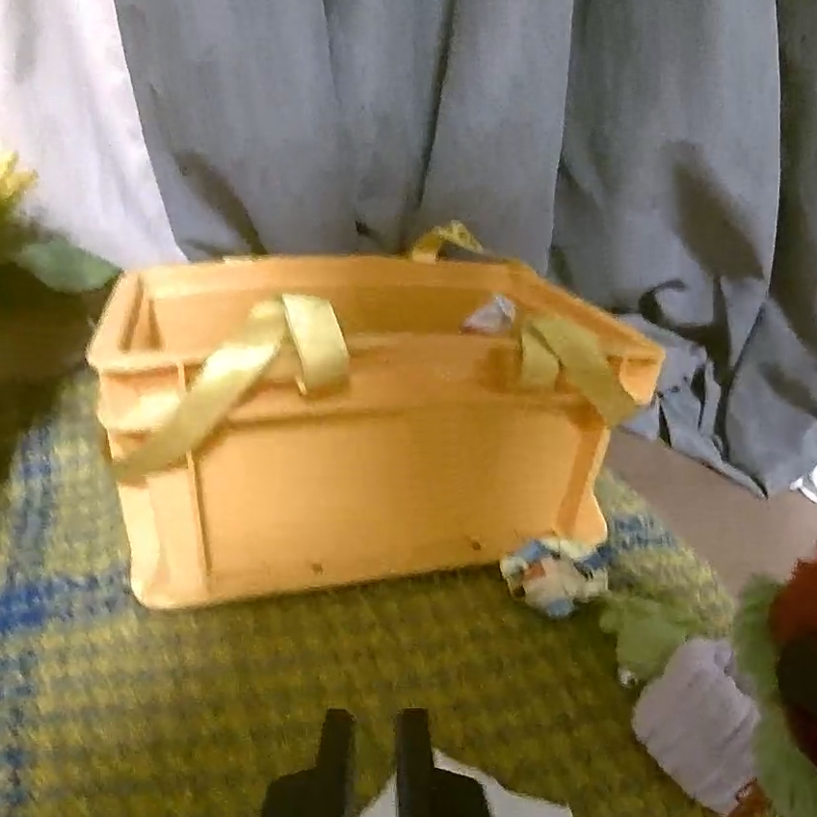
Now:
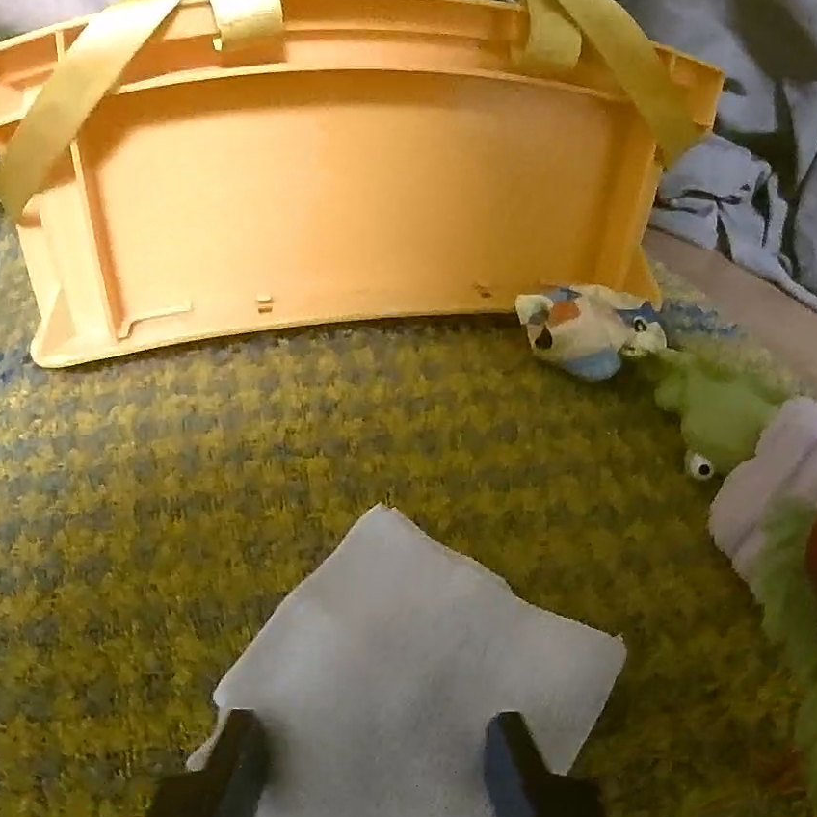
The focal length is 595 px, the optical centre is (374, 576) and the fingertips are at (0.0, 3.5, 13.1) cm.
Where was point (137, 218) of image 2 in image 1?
[228, 501]
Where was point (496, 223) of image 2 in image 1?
[487, 496]
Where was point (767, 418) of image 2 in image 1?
[673, 646]
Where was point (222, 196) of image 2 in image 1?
[292, 488]
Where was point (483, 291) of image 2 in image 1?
[474, 544]
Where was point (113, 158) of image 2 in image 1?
[212, 453]
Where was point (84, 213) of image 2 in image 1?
[190, 494]
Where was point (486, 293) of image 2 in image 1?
[476, 545]
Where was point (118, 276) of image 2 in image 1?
[209, 541]
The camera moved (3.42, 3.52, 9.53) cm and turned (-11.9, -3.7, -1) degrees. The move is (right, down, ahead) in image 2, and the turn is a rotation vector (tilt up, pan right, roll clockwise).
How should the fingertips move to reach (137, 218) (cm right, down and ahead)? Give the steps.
Same point in image 1: (228, 501)
Lens distortion: too large to triangulate
Depth by eye ≈ 17.3 cm
Right of the camera ≈ -8.5 cm
Down from the camera ≈ -12.9 cm
From the fingertips = (right, down, depth) - fingertips = (-8.5, -12.9, 17.3) - (0.0, 3.5, 13.1) = (-8.5, -16.4, 4.2) cm
Between the fingers? no
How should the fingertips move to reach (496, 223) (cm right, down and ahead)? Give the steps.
Same point in image 1: (487, 496)
Lens distortion: too large to triangulate
Depth by eye ≈ 20.7 cm
Right of the camera ≈ 5.0 cm
Down from the camera ≈ -14.4 cm
From the fingertips = (right, down, depth) - fingertips = (5.0, -14.4, 20.7) - (0.0, 3.5, 13.1) = (5.0, -17.9, 7.6) cm
Between the fingers? no
